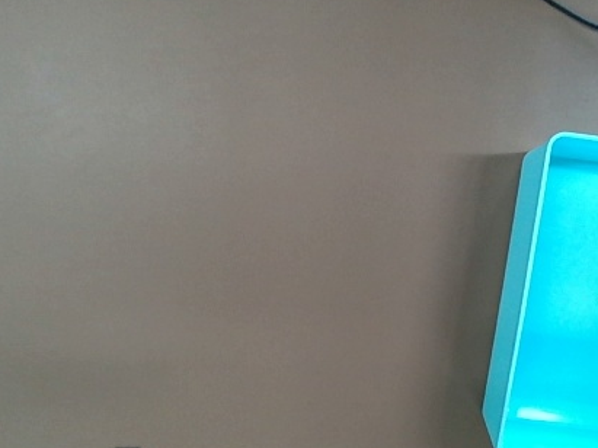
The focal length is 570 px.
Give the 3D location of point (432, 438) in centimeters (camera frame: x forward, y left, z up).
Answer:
(61.2, -15.1, -24.3)

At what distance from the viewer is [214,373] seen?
629 millimetres

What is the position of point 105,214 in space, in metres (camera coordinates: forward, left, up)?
(0.628, 0.207, 0.009)

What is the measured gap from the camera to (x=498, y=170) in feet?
1.931

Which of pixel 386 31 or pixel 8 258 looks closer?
pixel 386 31

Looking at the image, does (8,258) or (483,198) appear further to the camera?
(8,258)

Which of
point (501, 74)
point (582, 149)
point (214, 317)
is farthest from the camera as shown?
point (214, 317)

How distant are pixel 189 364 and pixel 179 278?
97 mm

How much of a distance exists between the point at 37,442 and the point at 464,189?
0.558 m

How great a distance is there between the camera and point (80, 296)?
63.6 cm

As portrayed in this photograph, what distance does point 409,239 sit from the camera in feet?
1.971

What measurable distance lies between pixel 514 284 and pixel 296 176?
0.251 metres

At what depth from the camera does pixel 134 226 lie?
2.054 feet

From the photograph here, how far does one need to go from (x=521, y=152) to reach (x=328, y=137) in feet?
0.677

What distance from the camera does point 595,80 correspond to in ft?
1.884

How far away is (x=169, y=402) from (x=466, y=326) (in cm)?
34.2

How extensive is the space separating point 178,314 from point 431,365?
285 millimetres

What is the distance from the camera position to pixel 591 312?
0.586 m

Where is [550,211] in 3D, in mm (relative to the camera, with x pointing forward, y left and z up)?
(584, -270, 14)

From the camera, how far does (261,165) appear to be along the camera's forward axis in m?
0.610

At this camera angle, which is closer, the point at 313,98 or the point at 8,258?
the point at 313,98

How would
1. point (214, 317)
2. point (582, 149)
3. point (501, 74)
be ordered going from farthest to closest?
point (214, 317)
point (501, 74)
point (582, 149)

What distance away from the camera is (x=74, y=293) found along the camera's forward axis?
0.636 meters
